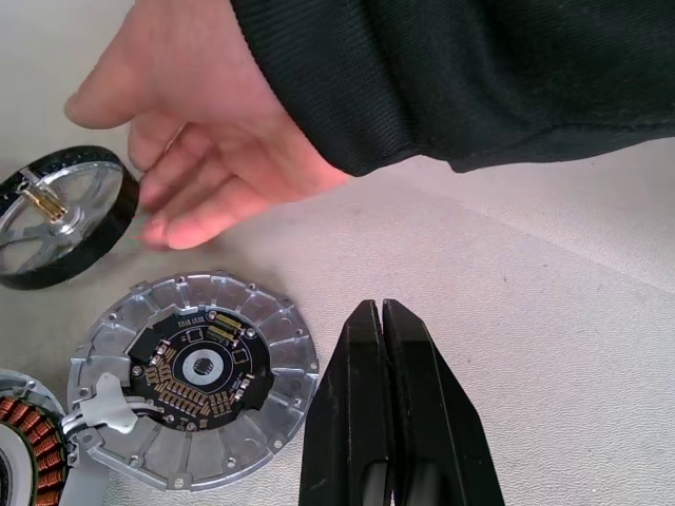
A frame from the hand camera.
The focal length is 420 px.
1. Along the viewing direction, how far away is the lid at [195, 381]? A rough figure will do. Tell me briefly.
Depth: 16 cm.
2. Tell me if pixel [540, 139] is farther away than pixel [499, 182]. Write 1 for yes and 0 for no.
0
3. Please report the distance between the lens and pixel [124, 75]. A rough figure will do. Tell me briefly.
Maybe 13 cm.
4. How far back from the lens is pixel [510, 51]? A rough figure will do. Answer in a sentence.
I'd say 8 cm.
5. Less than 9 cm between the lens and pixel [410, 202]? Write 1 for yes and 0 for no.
0
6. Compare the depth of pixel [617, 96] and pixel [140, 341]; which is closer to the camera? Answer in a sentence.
The closer one is pixel [617, 96].
